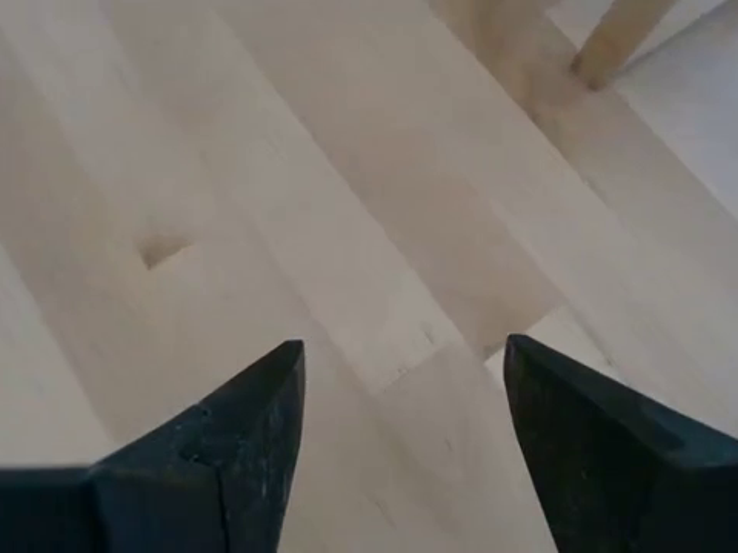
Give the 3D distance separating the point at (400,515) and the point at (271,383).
Around 13.5 centimetres.
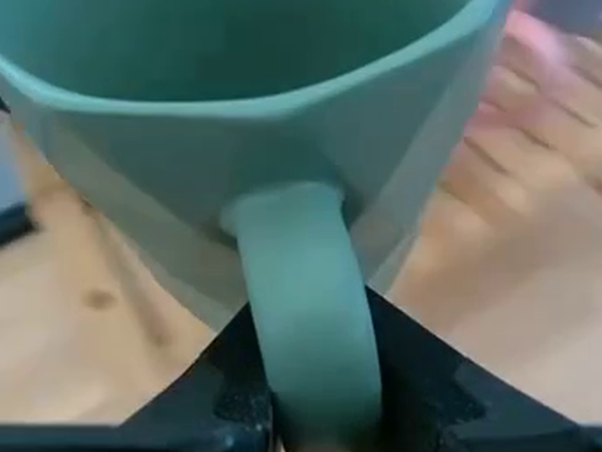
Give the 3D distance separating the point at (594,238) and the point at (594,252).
Around 1.3 centimetres.
